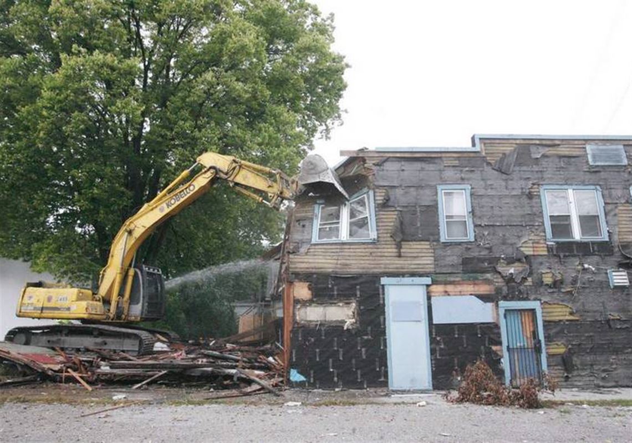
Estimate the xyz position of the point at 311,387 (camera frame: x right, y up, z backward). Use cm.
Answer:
(-9, -375, -1150)

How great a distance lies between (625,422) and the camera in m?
8.28

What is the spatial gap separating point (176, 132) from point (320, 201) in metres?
6.22

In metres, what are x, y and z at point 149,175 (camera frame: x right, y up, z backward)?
(-6.25, 1.74, -19.05)

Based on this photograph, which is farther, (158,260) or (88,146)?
(158,260)

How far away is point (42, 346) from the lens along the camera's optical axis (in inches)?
581

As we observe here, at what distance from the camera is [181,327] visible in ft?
77.8

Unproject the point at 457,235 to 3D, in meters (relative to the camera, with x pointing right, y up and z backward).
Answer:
(3.54, -0.35, -12.70)

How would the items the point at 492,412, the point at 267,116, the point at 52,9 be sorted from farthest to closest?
the point at 267,116 > the point at 52,9 > the point at 492,412

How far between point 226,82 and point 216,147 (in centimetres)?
221

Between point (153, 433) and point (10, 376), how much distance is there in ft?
24.3

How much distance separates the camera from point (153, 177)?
18922mm

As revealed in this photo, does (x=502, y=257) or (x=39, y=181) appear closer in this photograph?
(x=502, y=257)

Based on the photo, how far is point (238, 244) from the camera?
22594 millimetres

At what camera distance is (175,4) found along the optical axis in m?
15.9

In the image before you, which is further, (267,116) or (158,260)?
(158,260)

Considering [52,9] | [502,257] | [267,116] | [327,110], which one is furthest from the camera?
[327,110]

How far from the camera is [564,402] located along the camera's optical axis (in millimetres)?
10008

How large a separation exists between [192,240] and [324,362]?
1069cm

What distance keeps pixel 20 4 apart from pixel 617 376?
2060 centimetres

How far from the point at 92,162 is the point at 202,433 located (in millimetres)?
11904

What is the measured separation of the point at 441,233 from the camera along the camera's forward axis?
12.6 metres

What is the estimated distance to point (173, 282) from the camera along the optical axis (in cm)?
2206
